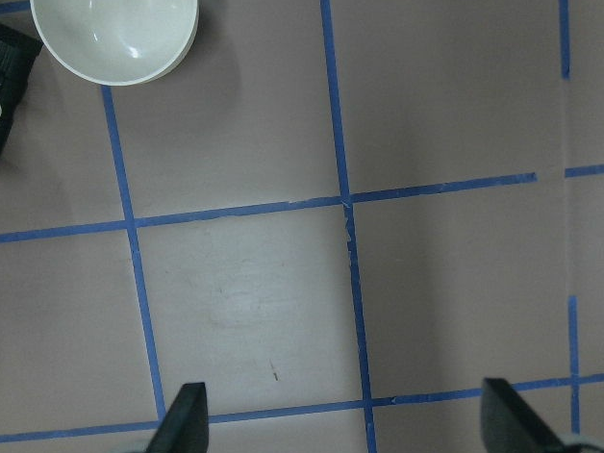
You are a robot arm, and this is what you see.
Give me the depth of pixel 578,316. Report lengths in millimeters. That's 483 mm.
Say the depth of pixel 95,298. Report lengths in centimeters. 49 cm from the camera.
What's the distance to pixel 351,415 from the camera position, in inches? It's about 20 in away.
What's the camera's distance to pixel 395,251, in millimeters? 476 mm, roughly.
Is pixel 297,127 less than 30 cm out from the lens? no
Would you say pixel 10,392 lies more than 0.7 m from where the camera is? no
